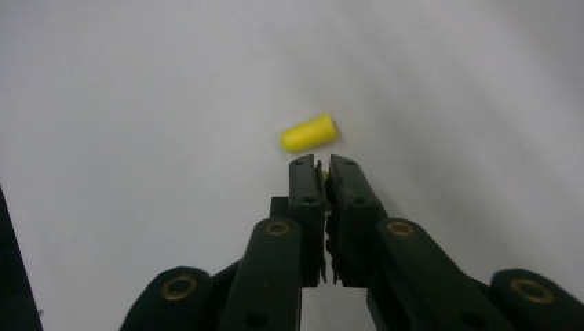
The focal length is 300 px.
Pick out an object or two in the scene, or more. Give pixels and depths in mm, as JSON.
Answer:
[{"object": "small yellow foam plug", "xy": [307, 133], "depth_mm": 131}]

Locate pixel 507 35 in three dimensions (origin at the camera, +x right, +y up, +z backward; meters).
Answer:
(0.105, 0.063, -0.144)

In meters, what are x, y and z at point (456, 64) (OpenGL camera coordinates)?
(0.079, 0.049, -0.143)

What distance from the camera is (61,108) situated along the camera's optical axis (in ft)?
0.521

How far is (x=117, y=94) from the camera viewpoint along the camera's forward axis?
0.157 meters

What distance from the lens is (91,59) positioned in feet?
0.539

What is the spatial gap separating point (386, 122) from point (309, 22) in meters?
0.067

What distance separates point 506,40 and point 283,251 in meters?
0.154

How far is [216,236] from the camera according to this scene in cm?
13.5

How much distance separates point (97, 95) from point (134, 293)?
0.337 feet

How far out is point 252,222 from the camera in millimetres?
135

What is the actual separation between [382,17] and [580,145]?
4.19 inches

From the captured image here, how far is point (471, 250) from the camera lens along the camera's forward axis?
12.4 centimetres

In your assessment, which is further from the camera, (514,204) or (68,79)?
(68,79)

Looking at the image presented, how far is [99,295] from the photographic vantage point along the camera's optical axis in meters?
0.133

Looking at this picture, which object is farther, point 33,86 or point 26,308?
point 33,86

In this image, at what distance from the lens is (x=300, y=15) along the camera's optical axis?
15.8 cm
